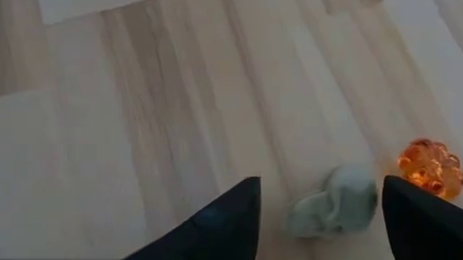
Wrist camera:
**Question:** Is the orange trinket located at (433, 167) less than 9 centimetres from the gripper's fingertips? Yes or no?
**Answer:** Yes.

**Question:** From the tips of the fingers, how far forward along the approach axis is the pale cream trinket located at (332, 204) (cm)? Leave out the unit.
**Answer:** 0.5

**Question:** which direction should the robot hand go, and how much, to face the pale cream trinket located at (332, 204) straight on
(in cm) Leave out the unit. Count right and down as positive.
**Answer:** (0.6, 0.8)

